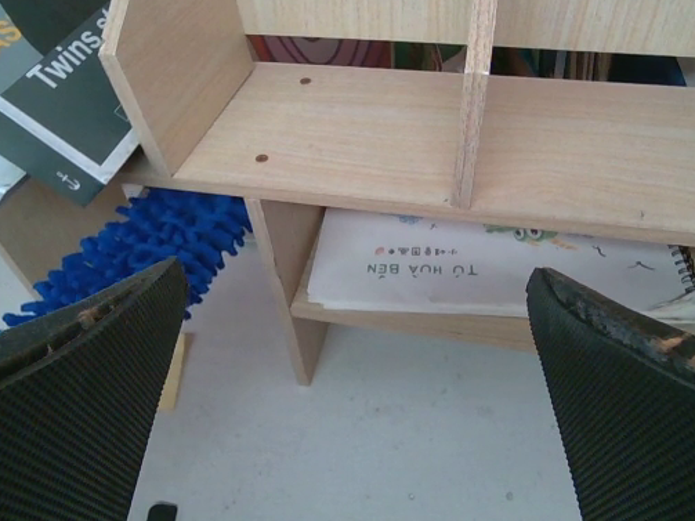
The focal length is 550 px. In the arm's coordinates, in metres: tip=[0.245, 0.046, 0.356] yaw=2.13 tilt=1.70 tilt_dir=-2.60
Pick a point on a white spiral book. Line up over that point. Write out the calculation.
White spiral book: pixel (377, 261)
Going straight down, the gripper lands at: (374, 445)
Error right in the picture ≈ 0.000 m
Error up in the picture ≈ 0.192 m
Picture right, in the arm's axes = (cos(yaw), sin(yaw)) = (cos(2.13), sin(2.13)) = (-0.531, 0.848)
Picture up, in the arm's axes = (-sin(yaw), cos(yaw)) = (-0.848, -0.531)
Move = error right · picture right + error up · picture up = 0.000 · (-0.531, 0.848) + 0.192 · (-0.848, -0.531) = (-0.163, -0.102) m
New position = tip + move = (0.245, 0.046) + (-0.163, -0.102) = (0.082, -0.056) m
Distance to move = √((-0.163)² + (-0.102)²) = 0.192 m
Lined up before moving (within 0.02 m)? 0.192 ≥ 0.02, so no
